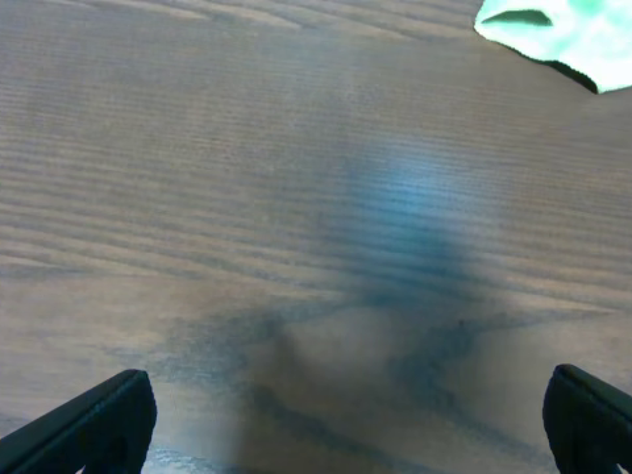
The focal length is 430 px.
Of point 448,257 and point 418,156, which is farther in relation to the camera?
point 418,156

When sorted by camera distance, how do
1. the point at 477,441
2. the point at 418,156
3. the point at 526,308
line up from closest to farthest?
the point at 477,441
the point at 526,308
the point at 418,156

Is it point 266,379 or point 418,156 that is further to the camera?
point 418,156

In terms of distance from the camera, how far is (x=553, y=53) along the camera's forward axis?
0.27 metres

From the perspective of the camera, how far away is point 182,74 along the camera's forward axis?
10.32 inches

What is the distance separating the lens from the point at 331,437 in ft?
0.57

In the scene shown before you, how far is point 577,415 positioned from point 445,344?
0.12 meters

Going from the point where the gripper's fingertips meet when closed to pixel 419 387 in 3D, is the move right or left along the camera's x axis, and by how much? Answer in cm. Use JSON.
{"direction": "right", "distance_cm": 4.0}

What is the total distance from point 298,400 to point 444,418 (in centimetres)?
6.2

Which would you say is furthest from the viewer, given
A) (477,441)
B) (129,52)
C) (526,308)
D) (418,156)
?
(129,52)

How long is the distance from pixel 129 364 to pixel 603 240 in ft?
0.78

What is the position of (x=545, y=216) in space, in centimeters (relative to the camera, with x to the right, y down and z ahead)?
(12.2, -1.1, 21.8)

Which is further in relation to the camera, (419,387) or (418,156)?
(418,156)

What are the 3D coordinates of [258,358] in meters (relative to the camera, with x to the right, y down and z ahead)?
(-0.025, 0.053, 0.187)

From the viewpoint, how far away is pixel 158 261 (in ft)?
0.68

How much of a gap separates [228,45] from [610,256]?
0.25 meters

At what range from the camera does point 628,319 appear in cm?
19.4

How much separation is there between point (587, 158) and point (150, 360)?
253mm

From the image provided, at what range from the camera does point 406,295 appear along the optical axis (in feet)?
0.66

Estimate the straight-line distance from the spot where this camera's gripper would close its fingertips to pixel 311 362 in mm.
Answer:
94

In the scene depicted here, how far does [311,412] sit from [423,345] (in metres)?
0.06

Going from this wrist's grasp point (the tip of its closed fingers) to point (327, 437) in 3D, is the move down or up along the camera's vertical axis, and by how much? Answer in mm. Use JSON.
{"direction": "down", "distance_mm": 48}

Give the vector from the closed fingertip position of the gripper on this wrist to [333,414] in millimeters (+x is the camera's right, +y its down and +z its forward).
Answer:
(3, 40, 82)

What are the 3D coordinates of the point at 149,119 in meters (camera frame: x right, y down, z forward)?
(-0.094, -0.066, 0.247)

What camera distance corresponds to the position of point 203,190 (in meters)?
0.23

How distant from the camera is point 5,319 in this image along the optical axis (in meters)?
0.20

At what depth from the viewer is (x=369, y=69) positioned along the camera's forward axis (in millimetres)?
266
